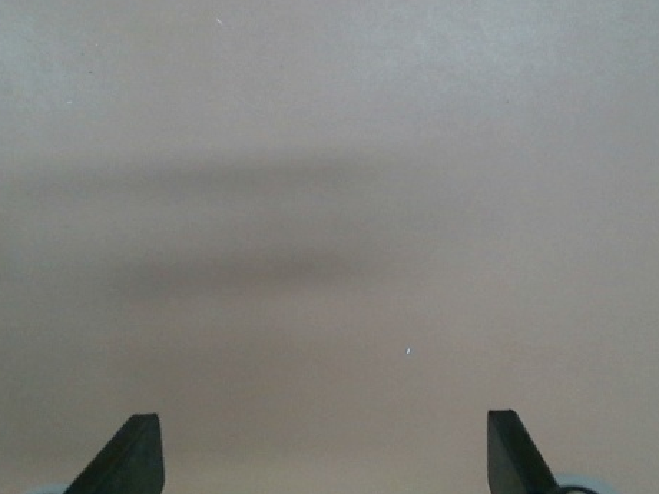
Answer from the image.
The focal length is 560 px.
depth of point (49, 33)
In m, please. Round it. Approximately 0.55 m.
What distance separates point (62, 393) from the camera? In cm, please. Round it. Estimated at 67 cm.
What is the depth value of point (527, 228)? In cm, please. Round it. It's about 56 cm away.
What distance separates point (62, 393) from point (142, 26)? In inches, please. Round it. Close to 17 in.
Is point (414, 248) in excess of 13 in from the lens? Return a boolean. true
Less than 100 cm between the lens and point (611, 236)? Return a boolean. true
